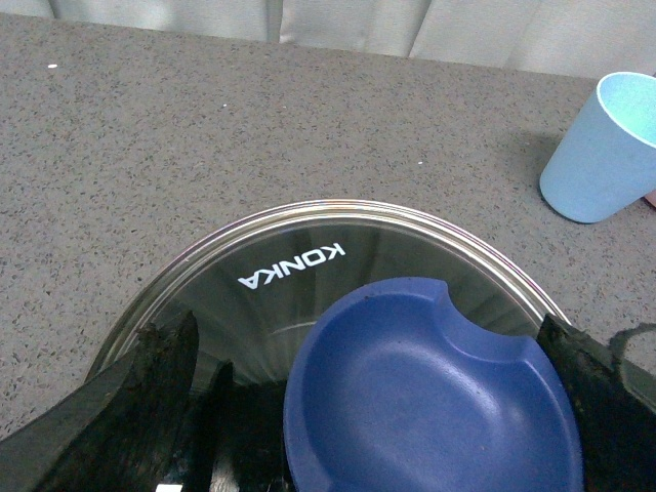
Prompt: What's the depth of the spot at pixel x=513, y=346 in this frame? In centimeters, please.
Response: 8.8

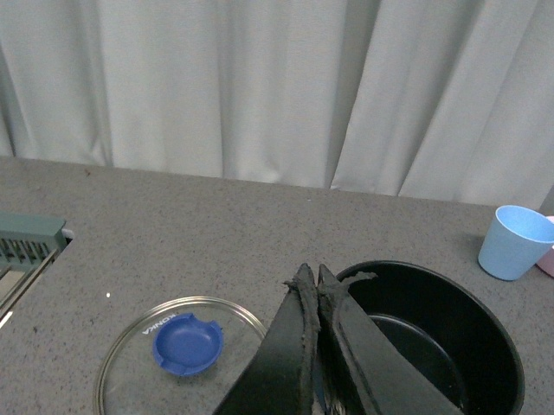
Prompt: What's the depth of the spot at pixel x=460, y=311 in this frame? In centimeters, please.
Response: 33.8

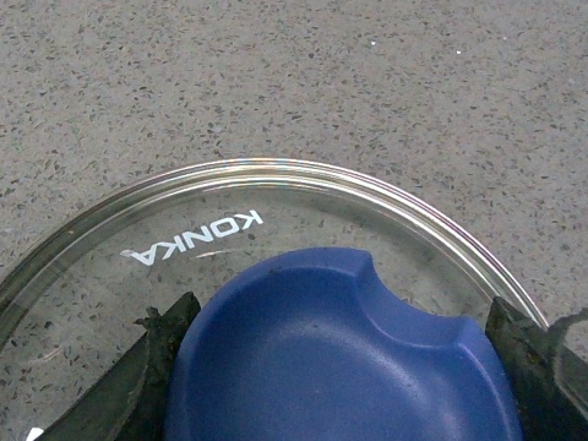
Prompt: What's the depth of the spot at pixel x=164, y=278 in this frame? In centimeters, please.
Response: 15.3

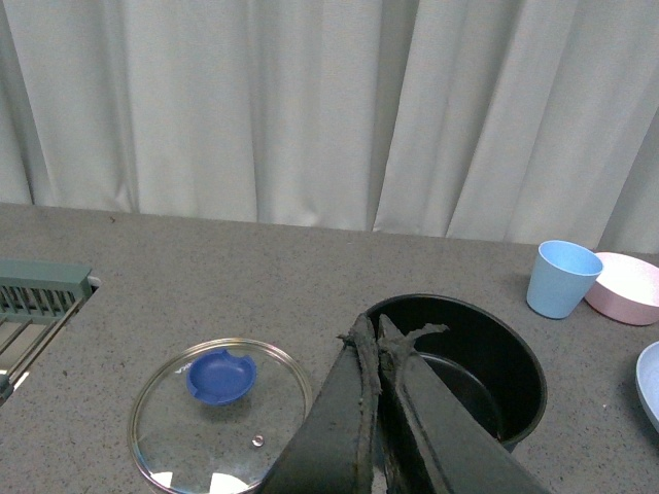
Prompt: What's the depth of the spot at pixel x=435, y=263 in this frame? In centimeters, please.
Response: 63.0

